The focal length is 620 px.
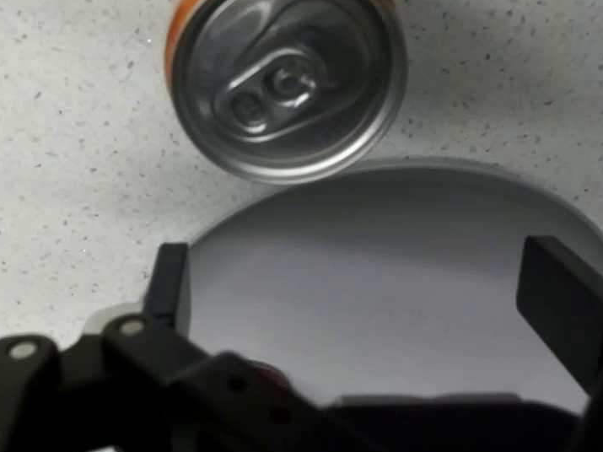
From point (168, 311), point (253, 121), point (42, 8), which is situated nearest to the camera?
point (168, 311)

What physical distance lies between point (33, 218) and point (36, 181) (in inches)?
0.80

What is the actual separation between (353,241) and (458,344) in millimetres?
94

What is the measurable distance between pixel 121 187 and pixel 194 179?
3.2 cm

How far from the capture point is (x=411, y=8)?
0.237 meters

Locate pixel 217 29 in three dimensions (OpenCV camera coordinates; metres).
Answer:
(-0.018, -0.043, 0.130)

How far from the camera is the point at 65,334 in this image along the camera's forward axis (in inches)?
12.27

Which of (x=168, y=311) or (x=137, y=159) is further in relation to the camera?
(x=137, y=159)

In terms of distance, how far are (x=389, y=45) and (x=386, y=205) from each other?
5.93 inches

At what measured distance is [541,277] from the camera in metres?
0.157

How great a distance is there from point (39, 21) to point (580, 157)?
23.6 cm

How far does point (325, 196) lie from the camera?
0.273 meters

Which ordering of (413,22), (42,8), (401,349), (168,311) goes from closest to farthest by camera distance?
(168,311) < (42,8) < (413,22) < (401,349)

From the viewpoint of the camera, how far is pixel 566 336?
0.485 feet

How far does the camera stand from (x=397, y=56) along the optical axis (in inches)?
5.48

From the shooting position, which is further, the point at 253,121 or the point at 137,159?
the point at 137,159

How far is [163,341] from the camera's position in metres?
0.108

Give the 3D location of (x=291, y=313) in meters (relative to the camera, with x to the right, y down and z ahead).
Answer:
(-0.006, 0.044, 0.317)

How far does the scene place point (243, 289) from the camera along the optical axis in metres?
0.305

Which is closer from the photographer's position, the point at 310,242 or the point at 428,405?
the point at 428,405

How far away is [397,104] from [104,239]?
0.180 metres

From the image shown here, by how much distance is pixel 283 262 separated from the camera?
0.979 feet

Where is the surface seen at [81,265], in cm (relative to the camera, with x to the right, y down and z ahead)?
(-10.6, 1.9, 28.8)
